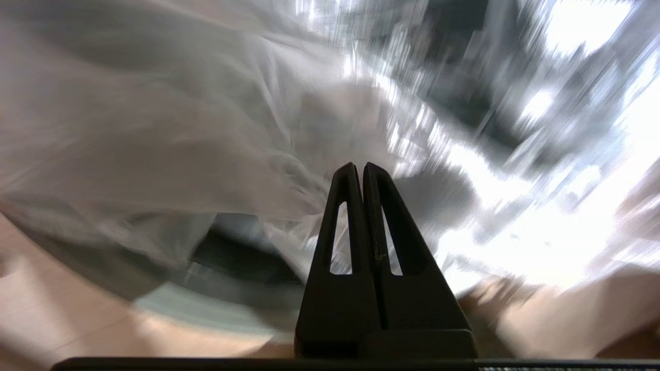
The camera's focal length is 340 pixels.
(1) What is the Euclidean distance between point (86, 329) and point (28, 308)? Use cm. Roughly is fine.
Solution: 8 cm
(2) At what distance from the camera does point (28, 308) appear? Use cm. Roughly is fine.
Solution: 47 cm
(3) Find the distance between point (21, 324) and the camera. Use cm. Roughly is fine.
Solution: 48 cm
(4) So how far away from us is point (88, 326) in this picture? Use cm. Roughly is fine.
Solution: 52 cm
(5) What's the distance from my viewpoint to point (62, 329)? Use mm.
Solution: 509 mm
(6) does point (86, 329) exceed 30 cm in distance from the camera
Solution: Yes
